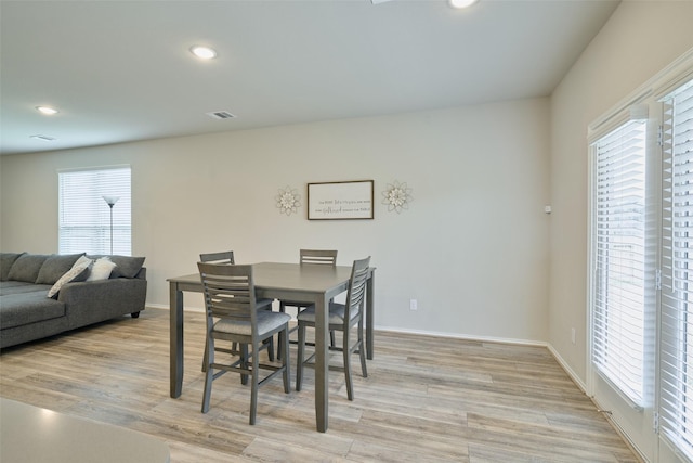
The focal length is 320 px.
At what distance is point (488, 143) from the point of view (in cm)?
353

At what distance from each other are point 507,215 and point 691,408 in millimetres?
2319

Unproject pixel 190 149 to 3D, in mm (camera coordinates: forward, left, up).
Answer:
(4738, 2313, 1216)

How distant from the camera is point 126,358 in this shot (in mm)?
3105

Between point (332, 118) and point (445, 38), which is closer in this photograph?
point (445, 38)

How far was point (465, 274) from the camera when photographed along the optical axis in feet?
11.9

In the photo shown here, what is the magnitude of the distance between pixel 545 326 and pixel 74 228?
23.3ft

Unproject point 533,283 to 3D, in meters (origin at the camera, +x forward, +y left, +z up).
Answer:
(3.43, -2.00, -0.56)

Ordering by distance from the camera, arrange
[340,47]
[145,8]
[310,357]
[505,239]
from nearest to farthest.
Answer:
1. [145,8]
2. [340,47]
3. [310,357]
4. [505,239]

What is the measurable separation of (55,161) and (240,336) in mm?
5770

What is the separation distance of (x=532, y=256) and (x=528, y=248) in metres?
0.09

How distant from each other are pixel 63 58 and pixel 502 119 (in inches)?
161

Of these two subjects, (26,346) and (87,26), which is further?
(26,346)

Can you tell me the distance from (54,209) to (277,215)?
168 inches

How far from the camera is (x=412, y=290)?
3.81 meters

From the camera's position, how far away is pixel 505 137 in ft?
11.4

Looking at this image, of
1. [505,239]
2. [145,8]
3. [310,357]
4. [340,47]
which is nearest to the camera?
[145,8]

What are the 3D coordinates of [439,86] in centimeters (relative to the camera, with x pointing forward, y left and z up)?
(309, -89, 140)

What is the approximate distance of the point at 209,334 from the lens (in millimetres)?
2250

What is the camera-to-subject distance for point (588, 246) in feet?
7.75

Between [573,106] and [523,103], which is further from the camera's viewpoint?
[523,103]

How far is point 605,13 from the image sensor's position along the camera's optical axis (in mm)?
2051

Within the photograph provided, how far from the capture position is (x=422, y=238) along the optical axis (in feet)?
12.4
